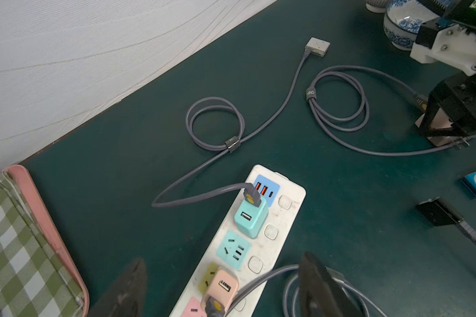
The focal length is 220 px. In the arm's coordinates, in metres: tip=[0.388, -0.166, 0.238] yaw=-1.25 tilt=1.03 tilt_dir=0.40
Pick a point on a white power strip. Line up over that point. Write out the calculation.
White power strip: pixel (261, 256)
Where the gripper would land: (235, 284)
Error right in the image ≈ 0.030 m
Error up in the image ≈ 0.028 m
Image right, in the arm's axes = (cos(yaw), sin(yaw)) = (cos(-1.25), sin(-1.25)) = (0.315, -0.949)
Image up, in the arm's axes = (-sin(yaw), cos(yaw)) = (0.949, 0.315)
Move = error right × image right + error up × image up = 0.030 × (0.315, -0.949) + 0.028 × (0.949, 0.315) = (0.036, -0.020) m
Target = tip + move = (0.388, -0.166) + (0.036, -0.020) = (0.424, -0.186) m
Length of the move = √(0.036² + (-0.020)²) = 0.041 m
Already lined up (within 0.02 m)? 0.041 ≥ 0.02, so no
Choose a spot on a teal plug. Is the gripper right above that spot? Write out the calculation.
Teal plug: pixel (250, 217)
Where the gripper would land: (235, 284)
Error right in the image ≈ 0.021 m
Error up in the image ≈ 0.059 m
Image right, in the arm's axes = (cos(yaw), sin(yaw)) = (cos(-1.25), sin(-1.25)) = (0.315, -0.949)
Image up, in the arm's axes = (-sin(yaw), cos(yaw)) = (0.949, 0.315)
Move = error right × image right + error up × image up = 0.021 × (0.315, -0.949) + 0.059 × (0.949, 0.315) = (0.063, -0.001) m
Target = tip + move = (0.388, -0.166) + (0.063, -0.001) = (0.451, -0.167) m
Length of the move = √(0.063² + (-0.001)²) = 0.063 m
Lined up (within 0.02 m)? 0.063 ≥ 0.02, so no
